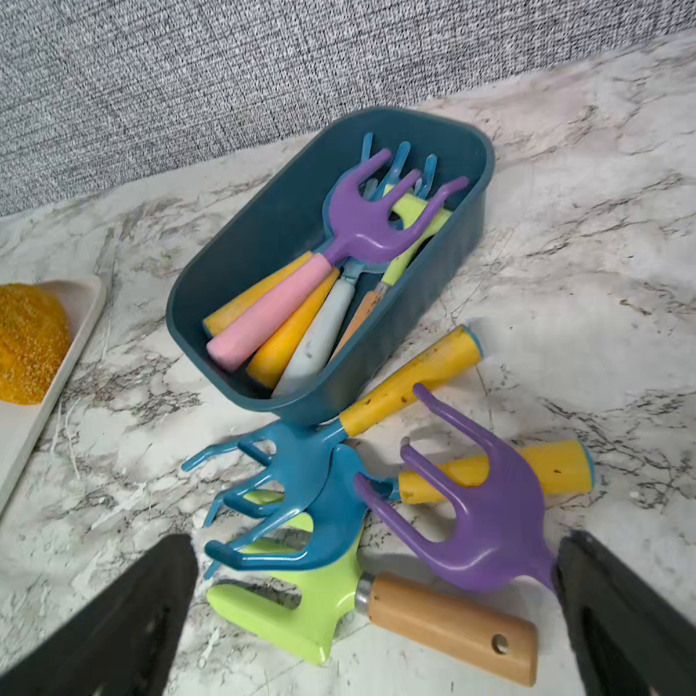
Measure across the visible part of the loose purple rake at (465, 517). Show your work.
Real size ≈ 7.3 cm
Edge pixels: (431, 569), (513, 447)
Size in the image = sqrt((513 - 431)^2 + (569 - 447)^2) = 147 px
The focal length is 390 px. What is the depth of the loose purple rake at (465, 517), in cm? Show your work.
Depth = focal length * real size / size in the image = 390 * 7.3 / 147 = 19.4 cm
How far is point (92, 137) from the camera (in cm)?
49.7
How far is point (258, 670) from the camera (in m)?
0.22
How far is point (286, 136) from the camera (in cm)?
46.8
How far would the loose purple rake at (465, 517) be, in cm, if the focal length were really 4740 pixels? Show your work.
Depth = focal length * real size / size in the image = 4740 * 7.3 / 147 = 235.4 cm
